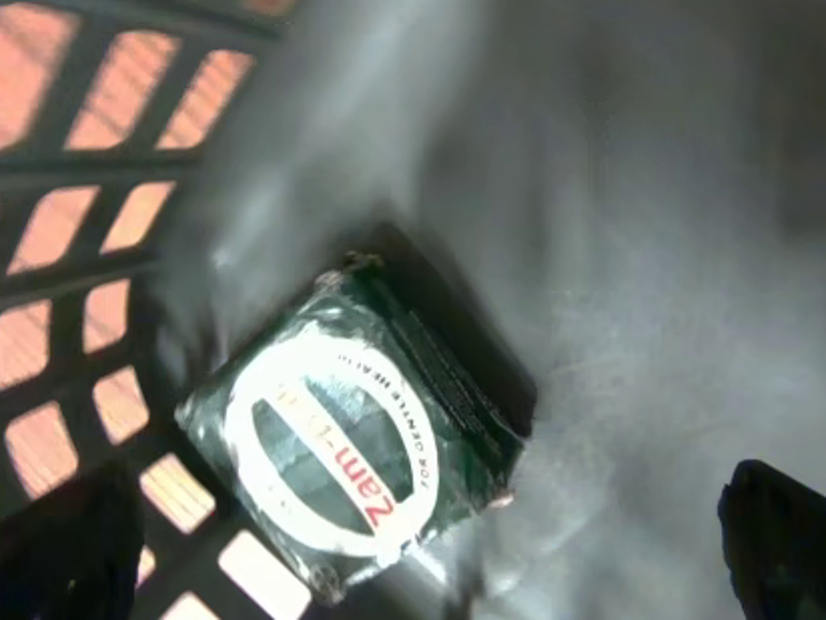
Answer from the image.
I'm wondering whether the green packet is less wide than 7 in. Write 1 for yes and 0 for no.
1
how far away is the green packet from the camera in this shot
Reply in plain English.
The range from the camera to the green packet is 6.3 in.
